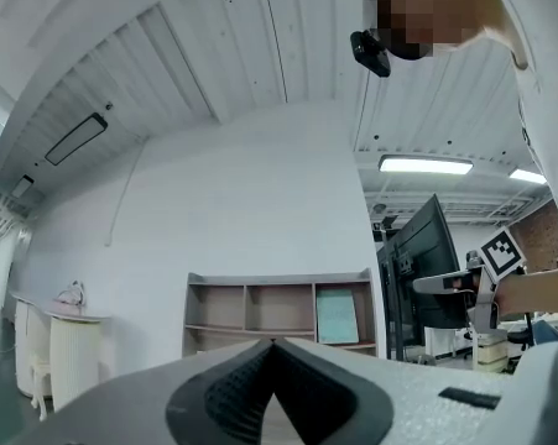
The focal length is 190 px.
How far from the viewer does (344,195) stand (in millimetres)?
1102

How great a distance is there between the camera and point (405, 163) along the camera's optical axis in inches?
66.99

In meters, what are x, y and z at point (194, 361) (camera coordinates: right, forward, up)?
(-0.040, 0.069, -0.065)

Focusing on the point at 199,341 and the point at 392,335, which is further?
the point at 392,335

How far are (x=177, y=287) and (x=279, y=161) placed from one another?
1.058 m

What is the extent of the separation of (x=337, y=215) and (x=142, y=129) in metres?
2.176

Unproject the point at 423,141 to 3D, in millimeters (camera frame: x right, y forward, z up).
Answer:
(1793, 1972, 1055)

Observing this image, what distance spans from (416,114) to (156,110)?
8.728 ft

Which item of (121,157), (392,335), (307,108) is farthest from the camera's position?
(121,157)

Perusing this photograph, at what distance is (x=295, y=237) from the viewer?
1017mm

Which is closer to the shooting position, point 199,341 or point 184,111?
point 199,341

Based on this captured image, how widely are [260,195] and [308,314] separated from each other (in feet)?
2.466

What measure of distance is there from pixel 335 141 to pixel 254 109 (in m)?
0.869

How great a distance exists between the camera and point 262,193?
1183 mm

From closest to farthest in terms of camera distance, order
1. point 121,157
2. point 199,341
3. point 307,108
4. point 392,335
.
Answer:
point 199,341, point 392,335, point 307,108, point 121,157

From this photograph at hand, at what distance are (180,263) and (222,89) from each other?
1.497m

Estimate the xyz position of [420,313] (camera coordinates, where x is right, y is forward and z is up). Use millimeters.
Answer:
(919, 958, -554)

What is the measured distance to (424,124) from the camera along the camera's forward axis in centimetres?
174.7

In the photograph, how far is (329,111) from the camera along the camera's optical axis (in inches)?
59.69

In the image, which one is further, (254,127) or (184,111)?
(184,111)

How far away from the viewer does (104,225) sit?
1.331 metres

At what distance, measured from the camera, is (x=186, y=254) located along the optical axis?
107.1 cm

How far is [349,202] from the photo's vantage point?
1080 millimetres
